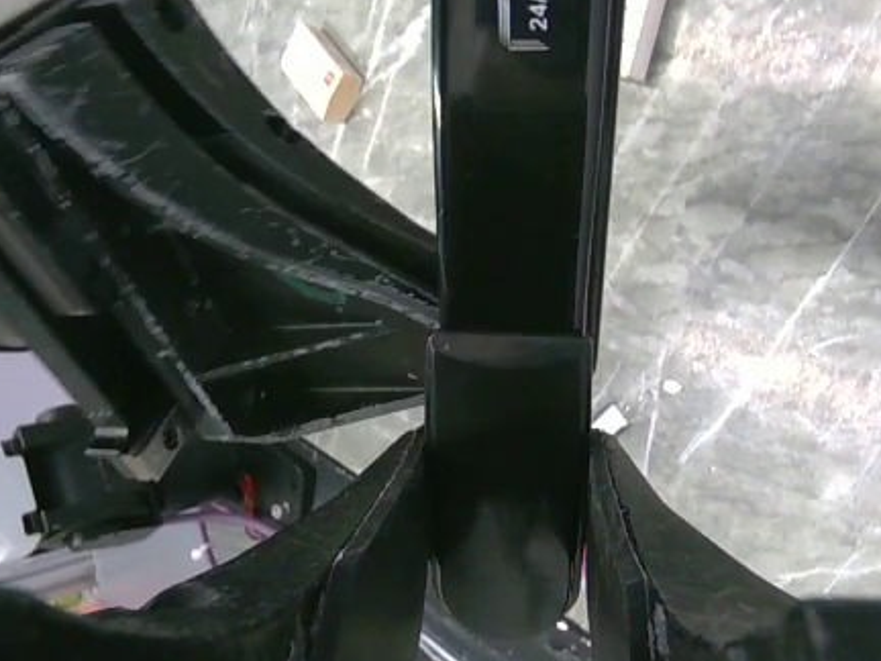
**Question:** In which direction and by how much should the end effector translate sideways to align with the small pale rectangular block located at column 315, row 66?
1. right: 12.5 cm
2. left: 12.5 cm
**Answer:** 2

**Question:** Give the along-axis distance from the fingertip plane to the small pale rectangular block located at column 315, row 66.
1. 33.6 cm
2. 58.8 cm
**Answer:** 1

